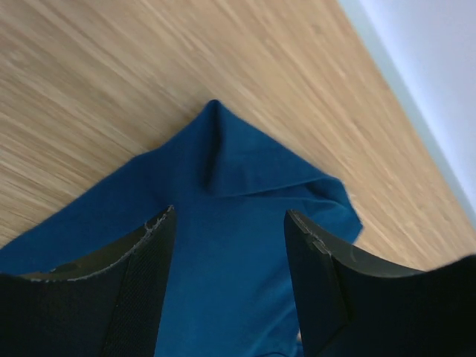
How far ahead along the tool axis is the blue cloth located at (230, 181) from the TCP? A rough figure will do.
3 cm
